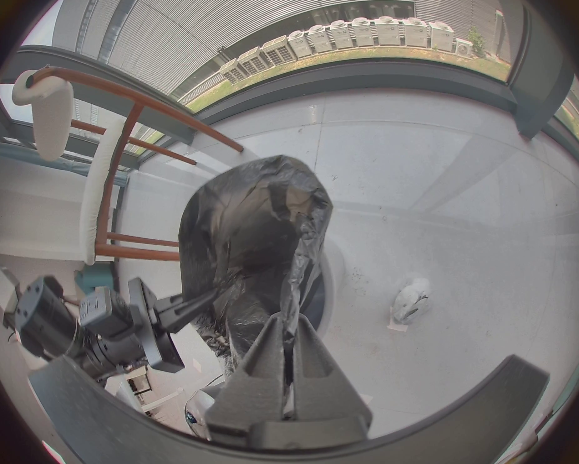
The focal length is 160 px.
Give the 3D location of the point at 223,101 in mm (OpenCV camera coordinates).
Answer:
(-309, -610, 604)

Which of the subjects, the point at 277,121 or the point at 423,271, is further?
the point at 277,121

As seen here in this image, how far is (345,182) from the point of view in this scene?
389 millimetres

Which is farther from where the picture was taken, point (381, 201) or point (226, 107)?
point (226, 107)

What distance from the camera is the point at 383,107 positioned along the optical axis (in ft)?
1.134

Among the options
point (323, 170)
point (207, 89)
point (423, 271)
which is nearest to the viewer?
point (423, 271)

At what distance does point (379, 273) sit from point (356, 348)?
0.201 metres

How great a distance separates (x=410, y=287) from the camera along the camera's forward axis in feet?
0.891

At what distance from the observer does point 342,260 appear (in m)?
0.383

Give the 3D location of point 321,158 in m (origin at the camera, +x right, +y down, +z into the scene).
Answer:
(0.089, -0.205, 0.424)

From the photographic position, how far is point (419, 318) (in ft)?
0.922

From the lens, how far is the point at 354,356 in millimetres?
337

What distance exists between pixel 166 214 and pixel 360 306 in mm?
1079

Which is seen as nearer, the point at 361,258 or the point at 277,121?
the point at 361,258

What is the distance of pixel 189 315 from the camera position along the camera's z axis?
0.145 metres

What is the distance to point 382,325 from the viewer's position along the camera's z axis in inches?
12.52

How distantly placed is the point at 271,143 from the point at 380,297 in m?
0.554

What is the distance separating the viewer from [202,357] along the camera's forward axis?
0.606m

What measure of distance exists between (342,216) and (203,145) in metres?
0.768

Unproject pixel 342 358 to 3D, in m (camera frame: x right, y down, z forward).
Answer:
(0.140, 0.333, 0.349)

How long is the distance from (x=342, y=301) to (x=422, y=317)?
195mm

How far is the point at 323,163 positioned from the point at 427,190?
0.891ft

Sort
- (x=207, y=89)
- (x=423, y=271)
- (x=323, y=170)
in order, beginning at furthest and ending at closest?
(x=207, y=89), (x=323, y=170), (x=423, y=271)
